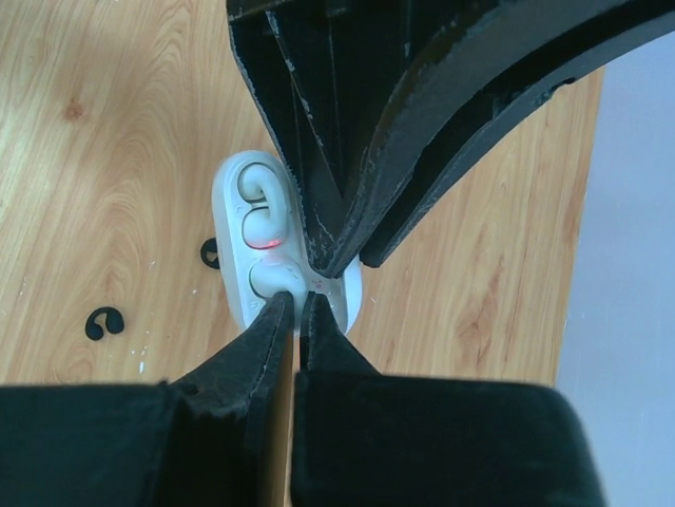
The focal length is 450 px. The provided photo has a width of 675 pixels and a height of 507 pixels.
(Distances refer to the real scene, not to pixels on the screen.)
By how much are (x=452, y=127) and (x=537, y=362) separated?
53.6cm

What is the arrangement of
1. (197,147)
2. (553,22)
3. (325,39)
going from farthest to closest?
(197,147), (325,39), (553,22)

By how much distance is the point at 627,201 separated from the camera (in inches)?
22.47

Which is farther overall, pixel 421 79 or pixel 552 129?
pixel 552 129

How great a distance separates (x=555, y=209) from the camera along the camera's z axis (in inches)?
23.17

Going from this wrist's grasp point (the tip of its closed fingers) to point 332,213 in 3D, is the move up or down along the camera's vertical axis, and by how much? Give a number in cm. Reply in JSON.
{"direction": "up", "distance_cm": 2.9}

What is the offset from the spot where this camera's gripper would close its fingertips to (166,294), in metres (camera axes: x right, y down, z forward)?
(-0.122, 0.015, 0.204)

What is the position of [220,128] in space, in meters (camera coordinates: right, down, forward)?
(-0.099, -0.106, 0.377)

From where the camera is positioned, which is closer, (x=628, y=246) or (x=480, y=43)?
(x=480, y=43)

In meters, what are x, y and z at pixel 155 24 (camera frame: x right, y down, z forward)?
(-0.146, -0.183, 0.351)

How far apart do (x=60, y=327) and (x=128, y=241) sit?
0.078 meters

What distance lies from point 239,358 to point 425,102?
0.059 metres

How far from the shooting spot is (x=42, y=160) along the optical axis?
1.022ft

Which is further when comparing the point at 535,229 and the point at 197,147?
the point at 535,229

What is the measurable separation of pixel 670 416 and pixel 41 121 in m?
0.631

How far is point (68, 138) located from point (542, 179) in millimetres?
522

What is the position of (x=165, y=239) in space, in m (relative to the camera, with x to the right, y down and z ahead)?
(-0.138, -0.011, 0.353)

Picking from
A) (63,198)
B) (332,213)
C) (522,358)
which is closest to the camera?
(332,213)

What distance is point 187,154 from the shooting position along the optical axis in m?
0.363

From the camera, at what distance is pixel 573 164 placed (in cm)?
60.7

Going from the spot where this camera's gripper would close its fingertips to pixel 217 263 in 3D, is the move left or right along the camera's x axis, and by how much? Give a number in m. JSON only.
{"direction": "left", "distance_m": 0.084}

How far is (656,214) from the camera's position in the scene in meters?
0.540

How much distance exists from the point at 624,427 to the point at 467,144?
0.535m

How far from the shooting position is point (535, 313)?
56.6 cm

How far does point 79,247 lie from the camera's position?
32.3 centimetres

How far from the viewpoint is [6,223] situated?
0.300 m

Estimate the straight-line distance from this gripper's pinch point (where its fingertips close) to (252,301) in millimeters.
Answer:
13
